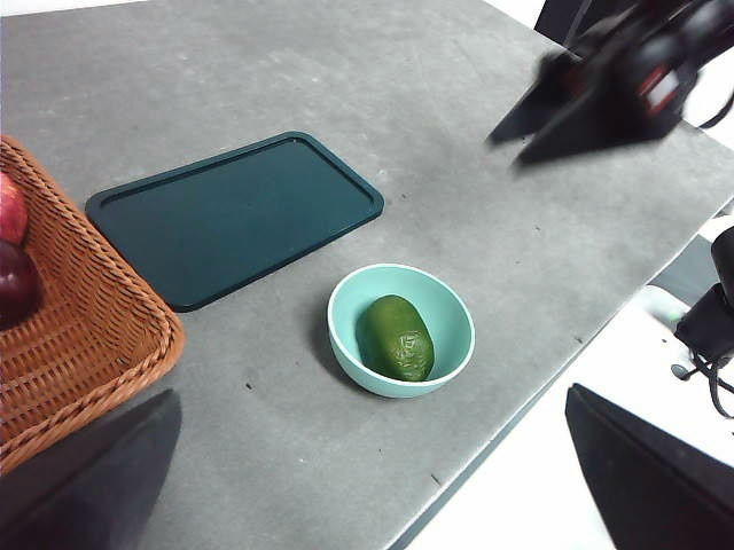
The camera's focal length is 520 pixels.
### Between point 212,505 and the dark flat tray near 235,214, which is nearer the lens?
point 212,505

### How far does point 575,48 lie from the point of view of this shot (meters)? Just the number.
0.362

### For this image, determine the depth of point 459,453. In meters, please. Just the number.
0.408

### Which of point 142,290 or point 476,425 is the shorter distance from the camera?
point 142,290

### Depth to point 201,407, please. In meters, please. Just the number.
0.388

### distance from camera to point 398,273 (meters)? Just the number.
0.461

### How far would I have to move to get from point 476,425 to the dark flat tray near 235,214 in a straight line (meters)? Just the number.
0.307

